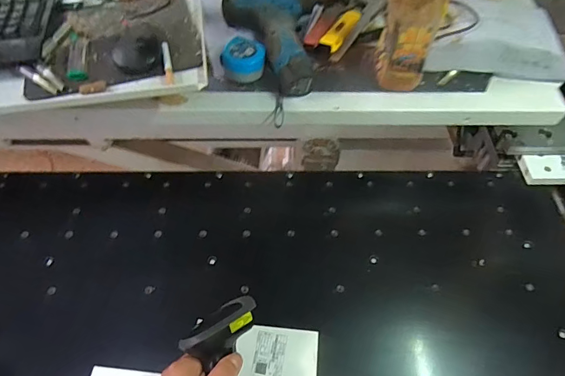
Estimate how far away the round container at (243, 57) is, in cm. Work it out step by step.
Edges: (242, 36), (242, 84)
Real span ≈ 7.5 cm
Span in the image = 84 - 36 = 48 px
Focal length ≈ 390 px
Distance from the camera = focal length × real span / span in the image = 390 × 7.5 / 48 = 60.9 cm
